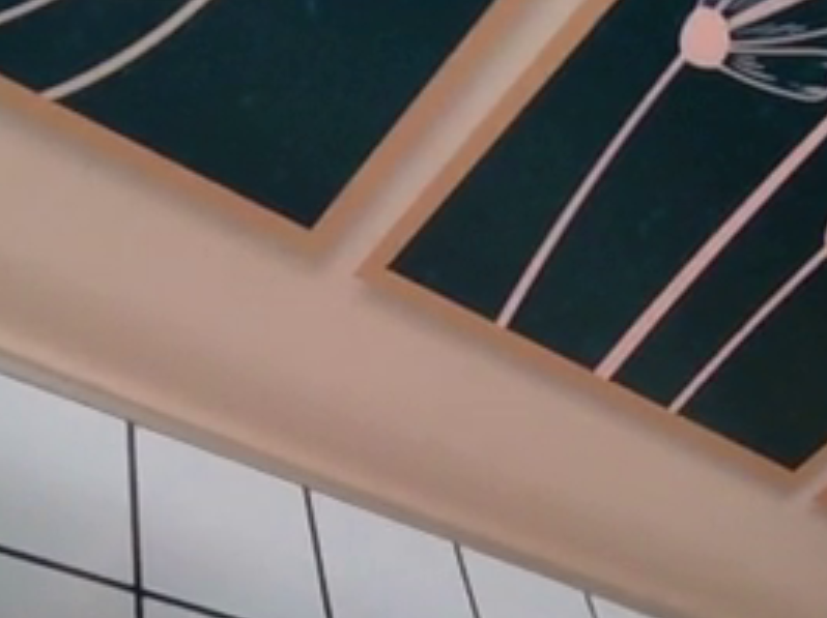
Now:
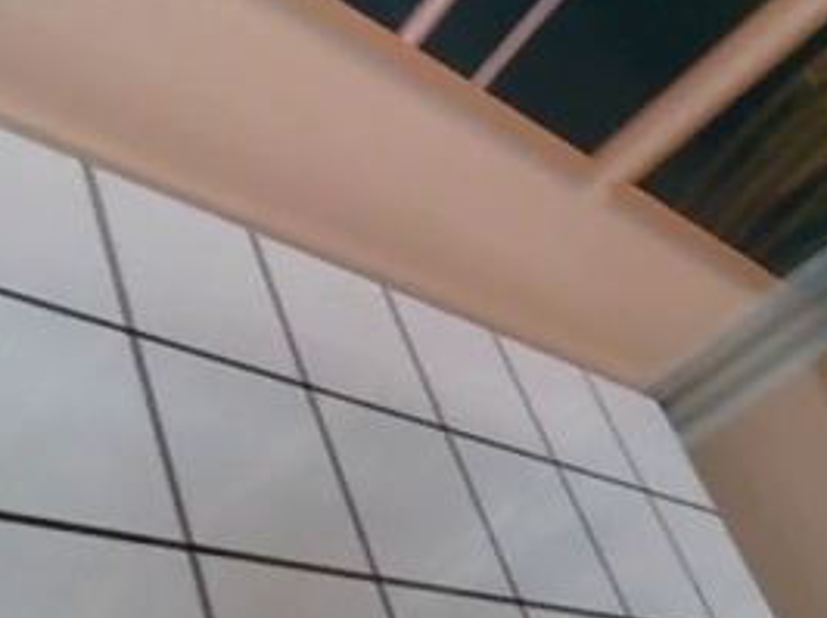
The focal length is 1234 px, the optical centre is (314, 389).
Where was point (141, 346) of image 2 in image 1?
out of view
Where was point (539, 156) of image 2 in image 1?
[740, 471]
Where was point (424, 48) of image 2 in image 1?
[619, 381]
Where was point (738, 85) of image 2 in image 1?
out of view
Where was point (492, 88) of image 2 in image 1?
[688, 414]
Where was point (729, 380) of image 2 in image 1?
out of view
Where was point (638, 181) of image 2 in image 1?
out of view
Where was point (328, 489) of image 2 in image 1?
out of view
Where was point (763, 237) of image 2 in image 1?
out of view
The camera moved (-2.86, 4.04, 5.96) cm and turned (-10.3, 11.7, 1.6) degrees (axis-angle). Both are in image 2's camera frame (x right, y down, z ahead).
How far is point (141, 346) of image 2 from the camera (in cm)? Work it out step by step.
In image 1: out of view, so can't triangulate
Estimated depth ≈ 49.0 cm
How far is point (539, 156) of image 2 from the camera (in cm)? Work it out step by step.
In image 1: (740, 471)
Lens distortion: small
Without the rotation = (740, 471) rotated by (10.3, -11.7, -1.6) degrees = (473, 241)
Disparity in y = 241 - 156 = 85 px
Pixels from centre = 241 - 389 = -148 px
Depth = (focal length · move down - pixels from centre · move ahead) / disparity = (1234 · 4.04 - (-148) · 5.96) / 85 = (4985.36 - (-882.08)) / 85 = 5867.44 / 85 = 69.0 cm
